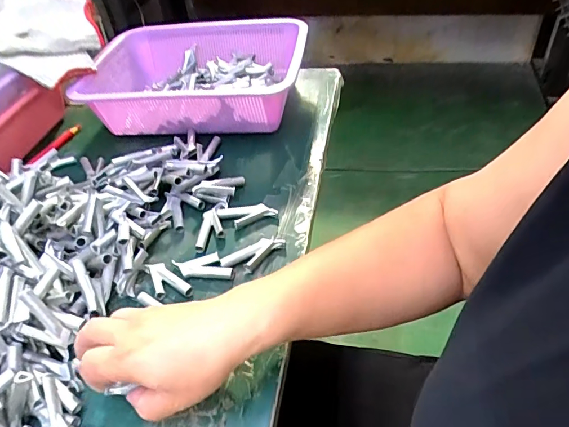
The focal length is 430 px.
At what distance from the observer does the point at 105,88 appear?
574 millimetres

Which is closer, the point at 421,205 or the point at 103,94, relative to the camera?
the point at 421,205

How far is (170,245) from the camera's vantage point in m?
0.455

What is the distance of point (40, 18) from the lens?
1.810 ft

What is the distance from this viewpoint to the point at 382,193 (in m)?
1.410

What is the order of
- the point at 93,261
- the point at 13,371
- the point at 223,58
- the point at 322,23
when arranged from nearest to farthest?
the point at 13,371, the point at 93,261, the point at 223,58, the point at 322,23

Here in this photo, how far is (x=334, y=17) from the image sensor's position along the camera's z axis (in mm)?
1781

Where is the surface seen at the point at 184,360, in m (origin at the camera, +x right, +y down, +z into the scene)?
(-0.065, 0.095, 0.284)

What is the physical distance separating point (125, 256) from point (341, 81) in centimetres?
41.3

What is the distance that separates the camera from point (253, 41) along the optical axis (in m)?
0.666

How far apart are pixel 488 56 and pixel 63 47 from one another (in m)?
1.834

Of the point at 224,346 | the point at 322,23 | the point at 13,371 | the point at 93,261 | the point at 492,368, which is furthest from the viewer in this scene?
the point at 322,23

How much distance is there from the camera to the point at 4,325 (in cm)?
33.0

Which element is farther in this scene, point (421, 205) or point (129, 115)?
point (129, 115)

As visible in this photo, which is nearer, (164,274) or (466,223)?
(466,223)

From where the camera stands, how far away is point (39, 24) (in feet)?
1.801

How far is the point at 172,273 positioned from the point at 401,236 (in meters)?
0.216

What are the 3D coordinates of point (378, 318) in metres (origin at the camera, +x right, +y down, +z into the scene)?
(0.072, 0.081, 0.333)

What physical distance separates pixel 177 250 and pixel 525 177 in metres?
0.324

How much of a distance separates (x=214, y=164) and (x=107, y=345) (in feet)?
0.872

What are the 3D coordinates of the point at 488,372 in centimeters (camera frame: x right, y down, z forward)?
(9.2, 7.1, 19.4)

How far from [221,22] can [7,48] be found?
28.7 centimetres

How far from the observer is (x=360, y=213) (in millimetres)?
1433
